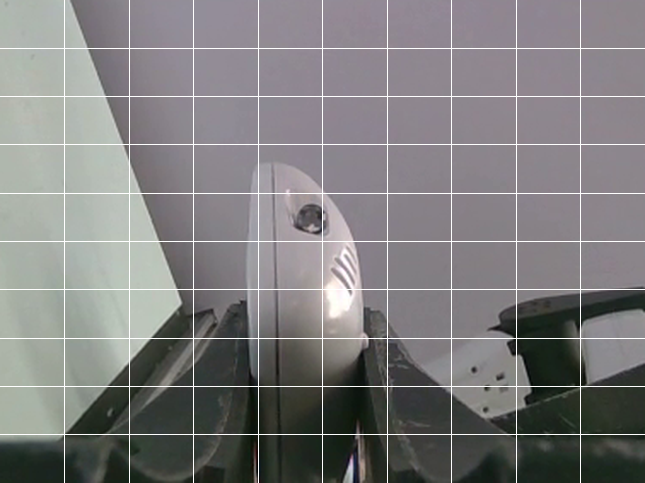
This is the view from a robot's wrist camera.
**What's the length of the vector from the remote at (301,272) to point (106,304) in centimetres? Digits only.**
54.9

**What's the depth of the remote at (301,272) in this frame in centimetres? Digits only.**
10.8

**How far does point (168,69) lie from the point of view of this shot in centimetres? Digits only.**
79.4

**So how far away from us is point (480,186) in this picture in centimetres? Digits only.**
78.7

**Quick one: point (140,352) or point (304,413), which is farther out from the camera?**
point (140,352)

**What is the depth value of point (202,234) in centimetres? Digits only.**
83.6

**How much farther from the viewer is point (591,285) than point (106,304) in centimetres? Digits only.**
18.0

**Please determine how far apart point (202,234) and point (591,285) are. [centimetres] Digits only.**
47.8

